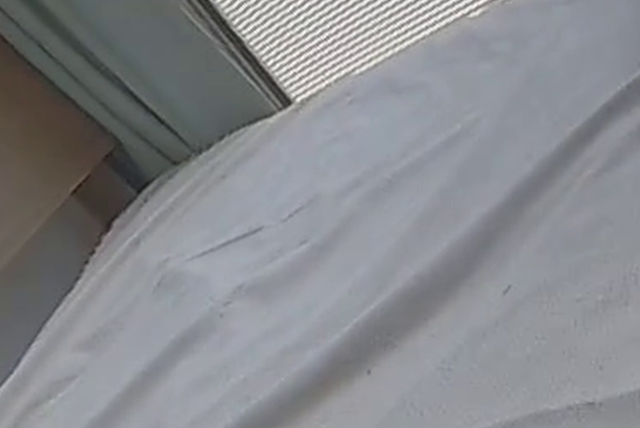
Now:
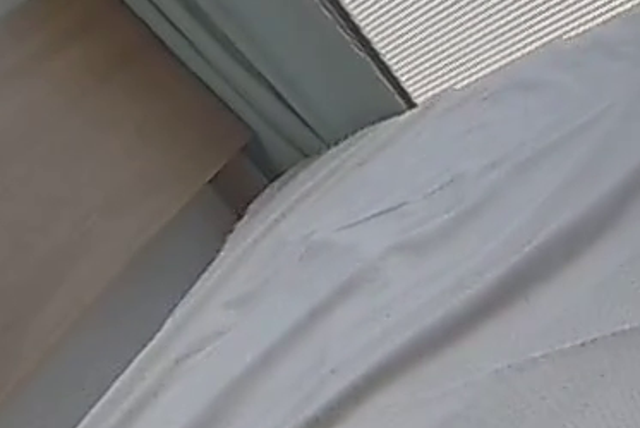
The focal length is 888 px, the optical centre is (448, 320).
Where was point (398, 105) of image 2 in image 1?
[271, 106]
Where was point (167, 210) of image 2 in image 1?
[27, 227]
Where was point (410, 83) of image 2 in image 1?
[286, 80]
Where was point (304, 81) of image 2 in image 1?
[167, 85]
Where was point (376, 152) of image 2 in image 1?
[240, 162]
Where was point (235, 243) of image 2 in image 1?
[94, 267]
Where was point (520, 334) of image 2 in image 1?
[356, 422]
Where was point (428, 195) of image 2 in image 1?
[284, 220]
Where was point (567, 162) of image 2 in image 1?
[427, 190]
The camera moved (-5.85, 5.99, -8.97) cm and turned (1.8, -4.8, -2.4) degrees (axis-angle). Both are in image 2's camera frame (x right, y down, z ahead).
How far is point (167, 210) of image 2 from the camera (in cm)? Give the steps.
In image 1: (27, 227)
Lens distortion: too large to triangulate
Depth ≈ 128.1 cm
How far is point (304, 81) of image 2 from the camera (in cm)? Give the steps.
In image 1: (167, 85)
Lens distortion: too large to triangulate
Depth ≈ 131.7 cm
